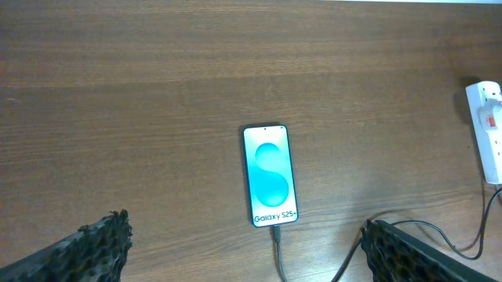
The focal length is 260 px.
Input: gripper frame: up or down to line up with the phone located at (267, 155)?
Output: In the gripper's frame, the vertical direction toward the phone located at (267, 155) is down.
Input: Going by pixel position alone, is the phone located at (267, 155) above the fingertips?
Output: Yes.
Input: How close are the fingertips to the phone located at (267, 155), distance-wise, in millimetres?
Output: The gap from the gripper tips to the phone located at (267, 155) is around 318 mm.
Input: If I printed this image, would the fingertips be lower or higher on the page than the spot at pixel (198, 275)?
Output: In the image, the fingertips appear higher than the spot at pixel (198, 275).
